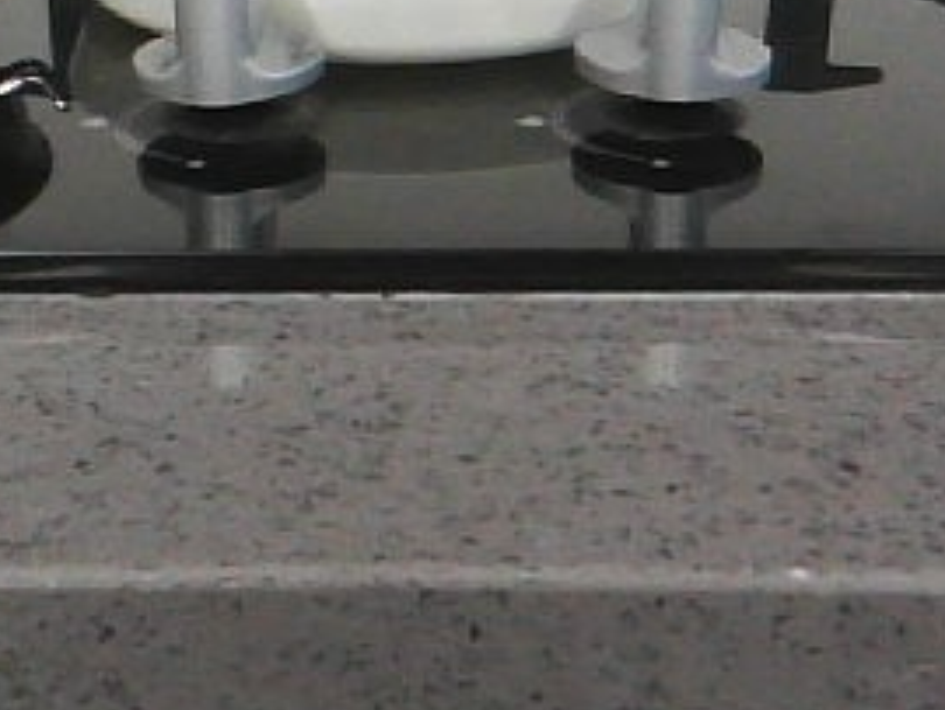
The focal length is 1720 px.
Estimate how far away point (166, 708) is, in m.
0.24
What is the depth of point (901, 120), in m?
0.83
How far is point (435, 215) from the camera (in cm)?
86.3
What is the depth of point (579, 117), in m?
0.41
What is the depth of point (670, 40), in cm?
34.4
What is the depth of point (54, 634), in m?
0.24
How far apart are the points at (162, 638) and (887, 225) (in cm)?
67.9
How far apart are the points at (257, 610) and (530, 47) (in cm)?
19.8
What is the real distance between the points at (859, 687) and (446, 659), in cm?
5.7
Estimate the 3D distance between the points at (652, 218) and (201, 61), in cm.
9.8
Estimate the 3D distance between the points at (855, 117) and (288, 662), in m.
0.65
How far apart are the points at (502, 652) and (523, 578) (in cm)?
1.2
